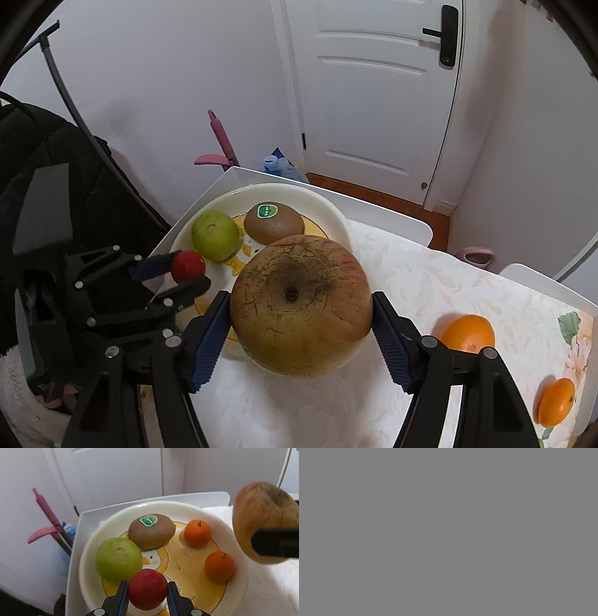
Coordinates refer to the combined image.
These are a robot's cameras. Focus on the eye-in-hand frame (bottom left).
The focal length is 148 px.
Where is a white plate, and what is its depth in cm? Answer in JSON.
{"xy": [230, 535], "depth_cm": 17.5}
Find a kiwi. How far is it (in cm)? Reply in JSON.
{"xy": [152, 530], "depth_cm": 17.6}
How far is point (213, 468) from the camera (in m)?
0.666
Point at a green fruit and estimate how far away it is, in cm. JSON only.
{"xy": [119, 559], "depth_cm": 14.0}
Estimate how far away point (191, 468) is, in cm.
92.6
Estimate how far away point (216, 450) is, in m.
0.579
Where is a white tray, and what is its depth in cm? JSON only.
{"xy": [74, 554], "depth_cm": 16.4}
